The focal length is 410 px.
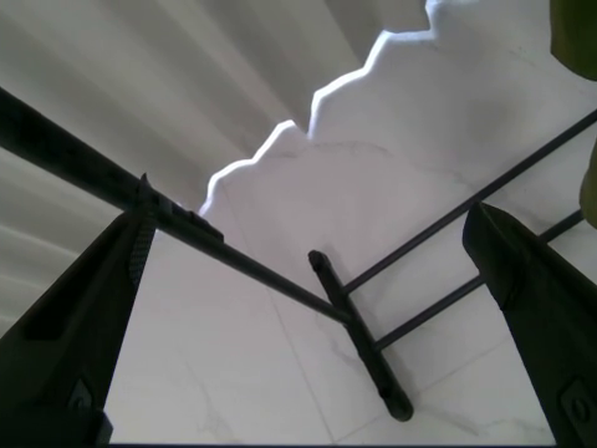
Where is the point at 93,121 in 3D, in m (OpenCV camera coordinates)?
(-0.501, -0.251, 0.961)

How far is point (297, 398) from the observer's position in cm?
86.4

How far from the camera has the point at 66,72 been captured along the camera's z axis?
0.880 m

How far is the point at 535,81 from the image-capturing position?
90.0 cm

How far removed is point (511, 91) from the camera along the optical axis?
919 mm

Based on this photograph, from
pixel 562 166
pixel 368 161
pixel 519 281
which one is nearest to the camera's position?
pixel 519 281

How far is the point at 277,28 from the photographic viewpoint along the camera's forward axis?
1009 mm

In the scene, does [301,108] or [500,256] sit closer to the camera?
[500,256]

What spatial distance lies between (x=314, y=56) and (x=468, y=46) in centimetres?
38.8

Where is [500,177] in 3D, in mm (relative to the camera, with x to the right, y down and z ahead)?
(410, -95, 846)

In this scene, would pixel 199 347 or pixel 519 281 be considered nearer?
pixel 519 281

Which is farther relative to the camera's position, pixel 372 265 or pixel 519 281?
pixel 372 265

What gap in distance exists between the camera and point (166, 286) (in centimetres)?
120.5

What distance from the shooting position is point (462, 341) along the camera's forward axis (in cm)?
75.7

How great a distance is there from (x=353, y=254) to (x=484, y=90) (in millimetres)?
484

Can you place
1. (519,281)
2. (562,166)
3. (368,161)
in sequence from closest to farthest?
1. (519,281)
2. (562,166)
3. (368,161)

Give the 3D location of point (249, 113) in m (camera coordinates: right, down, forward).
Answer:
(-0.141, -0.313, 1.146)

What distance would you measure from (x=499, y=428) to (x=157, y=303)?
921 millimetres

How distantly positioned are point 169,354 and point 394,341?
62.4cm

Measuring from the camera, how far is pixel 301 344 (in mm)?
912

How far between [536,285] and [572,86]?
901mm

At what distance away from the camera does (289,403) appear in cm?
86.9

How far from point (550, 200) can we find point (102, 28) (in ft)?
3.199
